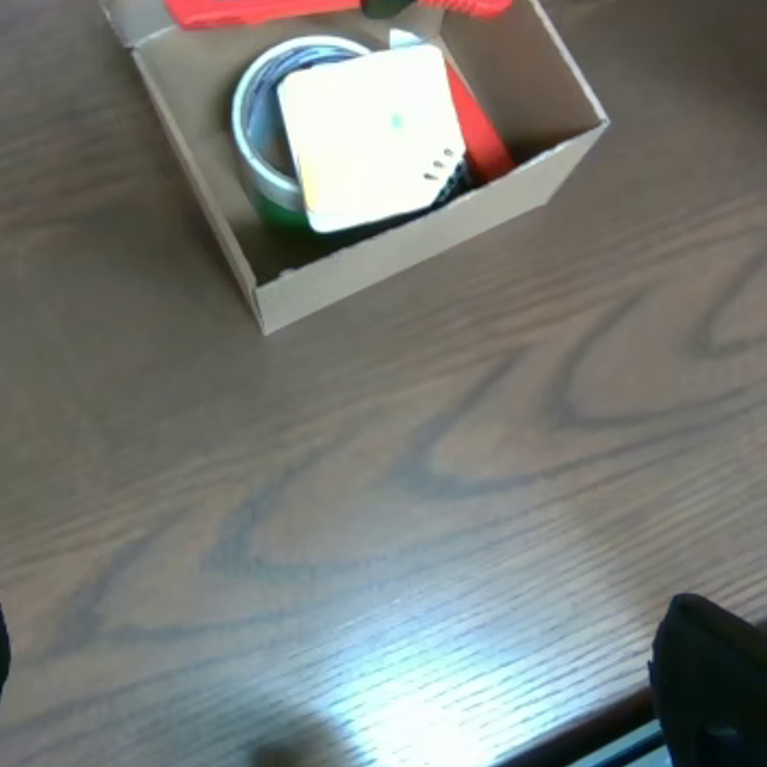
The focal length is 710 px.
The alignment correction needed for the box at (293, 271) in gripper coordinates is 1.4 centimetres to the left and 2.4 centimetres down.
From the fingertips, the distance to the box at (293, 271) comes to 23.6 centimetres.
